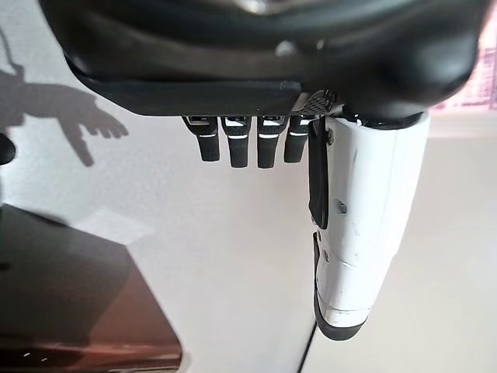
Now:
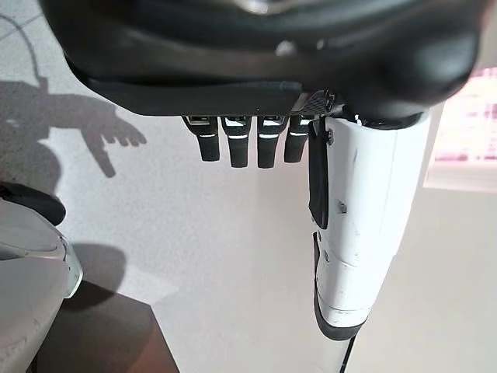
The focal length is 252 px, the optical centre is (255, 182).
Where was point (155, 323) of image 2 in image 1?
[130, 259]
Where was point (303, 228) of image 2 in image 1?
[280, 175]
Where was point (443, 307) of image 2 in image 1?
[415, 244]
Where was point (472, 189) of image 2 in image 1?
[447, 135]
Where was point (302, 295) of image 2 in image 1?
[282, 239]
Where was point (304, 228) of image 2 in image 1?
[281, 175]
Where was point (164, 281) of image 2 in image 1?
[138, 223]
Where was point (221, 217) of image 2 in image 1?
[193, 161]
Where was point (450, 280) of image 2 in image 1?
[421, 221]
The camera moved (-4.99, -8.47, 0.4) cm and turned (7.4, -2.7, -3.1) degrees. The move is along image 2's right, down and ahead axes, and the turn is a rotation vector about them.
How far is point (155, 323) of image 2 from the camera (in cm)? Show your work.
Match in image 1: (130, 259)
Lens distortion: small
Without the rotation = (130, 259) rotated by (-7.4, 2.7, 3.1) degrees = (134, 287)
Disparity in y = 287 - 323 = -36 px
Pixels from centre = 287 - 182 = 105 px
Depth = (focal length · move down - pixels from centre · move ahead) / disparity = (252 · (-8.47) - 105 · 0.4) / (-36) = (-2134.44 - 42) / (-36) = -2176.44 / (-36) = 60.5 cm
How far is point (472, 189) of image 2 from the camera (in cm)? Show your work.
Match in image 1: (447, 135)
Lens distortion: small
Without the rotation = (447, 135) rotated by (-7.4, 2.7, 3.1) degrees = (465, 178)
Disparity in y = 178 - 189 = -11 px
Pixels from centre = 178 - 182 = -4 px
Depth = (focal length · move down - pixels from centre · move ahead) / disparity = (252 · (-8.47) - (-4) · 0.4) / (-11) = (-2134.44 - (-1.6)) / (-11) = -2132.84 / (-11) = 193.9 cm
